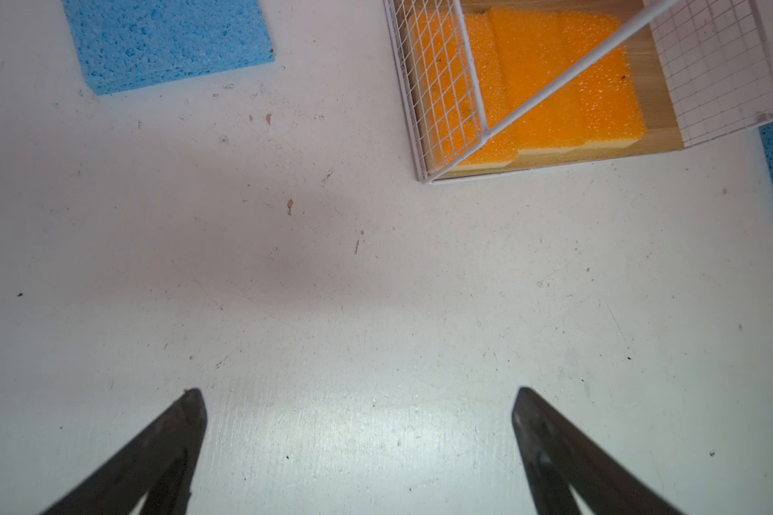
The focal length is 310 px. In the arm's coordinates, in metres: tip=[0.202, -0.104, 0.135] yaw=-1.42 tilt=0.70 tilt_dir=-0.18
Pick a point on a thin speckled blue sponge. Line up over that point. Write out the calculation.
Thin speckled blue sponge: at (167, 20)
Spot straight below the gripper: (306, 345)
Gap right in the image ≈ -0.101 m
Gap up in the image ≈ 0.206 m
Image right, in the arm's axes = (cos(yaw), sin(yaw)) = (cos(-1.42), sin(-1.42)) = (0.150, -0.989)
Image up, in the arm's axes = (-sin(yaw), cos(yaw)) = (0.989, 0.150)
Move = gap right · image right + gap up · image up = -0.101 · (0.150, -0.989) + 0.206 · (0.989, 0.150) = (0.189, 0.131) m
Goal = tip + move = (0.202, -0.104) + (0.189, 0.131) = (0.391, 0.027) m
Length of the move = √(0.189² + 0.131²) = 0.230 m
Already lined up (within 0.02 m)? 0.230 ≥ 0.02, so no
